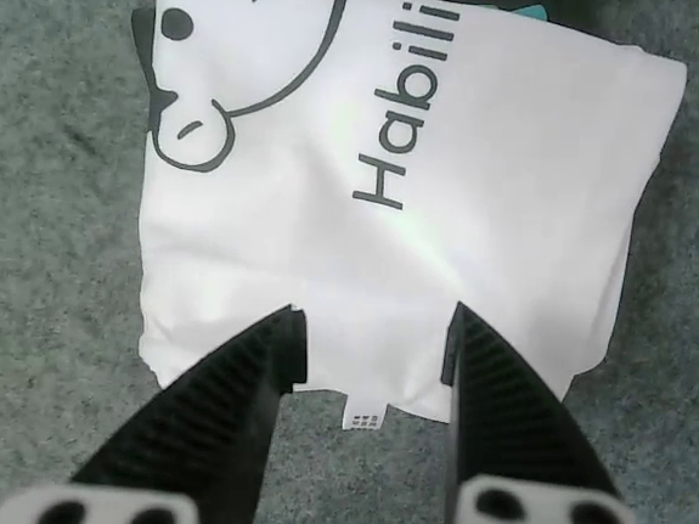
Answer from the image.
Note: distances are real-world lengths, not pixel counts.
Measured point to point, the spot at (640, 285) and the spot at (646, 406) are 0.061 meters apart.
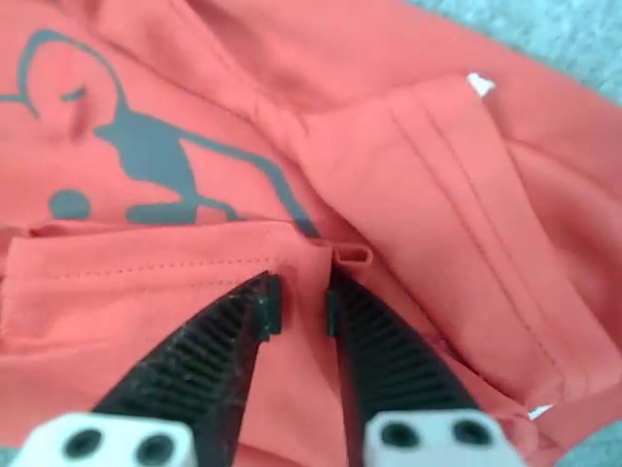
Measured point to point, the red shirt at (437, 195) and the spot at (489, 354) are 0.048 meters apart.
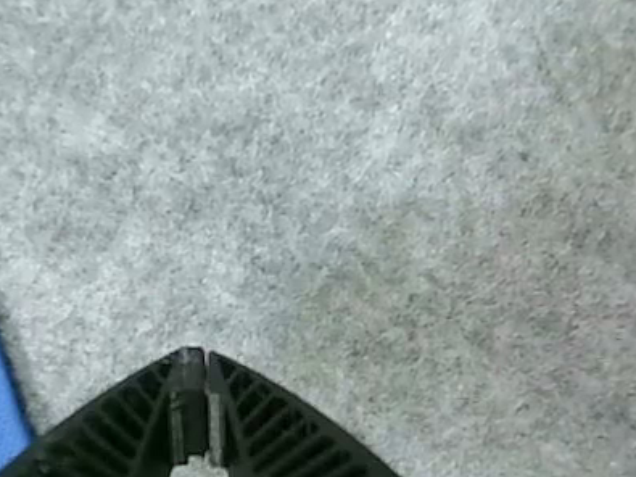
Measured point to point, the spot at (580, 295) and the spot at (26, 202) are 0.119 meters apart.
